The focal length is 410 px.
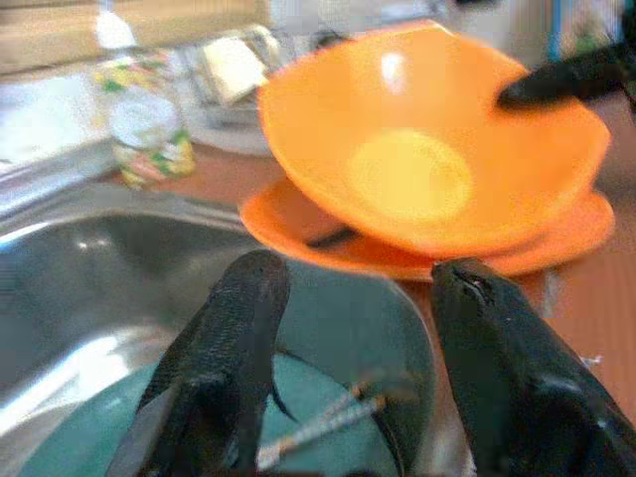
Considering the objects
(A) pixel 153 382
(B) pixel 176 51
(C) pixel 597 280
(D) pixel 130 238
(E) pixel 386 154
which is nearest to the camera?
(A) pixel 153 382

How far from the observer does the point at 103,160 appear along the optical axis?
0.435 meters

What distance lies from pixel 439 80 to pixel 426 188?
87mm

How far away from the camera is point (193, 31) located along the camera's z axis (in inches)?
22.54

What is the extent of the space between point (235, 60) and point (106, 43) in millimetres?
168

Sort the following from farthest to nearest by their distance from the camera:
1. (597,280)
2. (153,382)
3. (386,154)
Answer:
(386,154) > (597,280) > (153,382)

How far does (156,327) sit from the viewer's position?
0.396 meters

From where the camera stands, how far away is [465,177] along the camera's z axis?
28.9 centimetres

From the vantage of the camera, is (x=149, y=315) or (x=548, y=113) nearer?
(x=548, y=113)

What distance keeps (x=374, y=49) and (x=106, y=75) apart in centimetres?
23.8

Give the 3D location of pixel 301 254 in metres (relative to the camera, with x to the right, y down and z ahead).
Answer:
(-0.012, 0.007, 0.229)

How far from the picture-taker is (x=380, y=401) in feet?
0.923

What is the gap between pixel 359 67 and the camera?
290 mm

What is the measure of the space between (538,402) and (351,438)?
0.241 m

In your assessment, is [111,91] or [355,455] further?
[111,91]

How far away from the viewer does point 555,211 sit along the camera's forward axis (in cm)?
21.1

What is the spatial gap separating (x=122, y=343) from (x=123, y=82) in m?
0.245

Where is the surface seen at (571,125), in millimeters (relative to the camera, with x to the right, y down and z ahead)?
(157, -74, 250)

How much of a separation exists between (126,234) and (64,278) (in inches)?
2.66

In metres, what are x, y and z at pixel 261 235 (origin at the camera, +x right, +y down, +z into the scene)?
(-0.036, -0.004, 0.243)

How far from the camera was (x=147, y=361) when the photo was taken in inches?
14.88

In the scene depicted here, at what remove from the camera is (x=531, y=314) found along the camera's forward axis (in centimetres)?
7.3

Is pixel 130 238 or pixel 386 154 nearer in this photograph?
pixel 386 154
